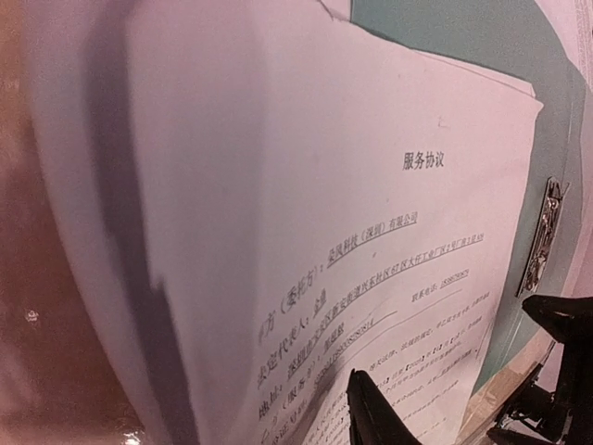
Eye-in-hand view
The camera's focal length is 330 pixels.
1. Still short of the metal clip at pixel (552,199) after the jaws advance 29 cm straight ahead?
nope
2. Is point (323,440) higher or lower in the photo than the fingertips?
Point (323,440) is lower in the photo.
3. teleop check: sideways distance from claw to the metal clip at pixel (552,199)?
Best guess: 20.2 cm to the right.
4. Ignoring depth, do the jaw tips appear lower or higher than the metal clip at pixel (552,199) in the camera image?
In the camera image, the jaw tips appear lower than the metal clip at pixel (552,199).
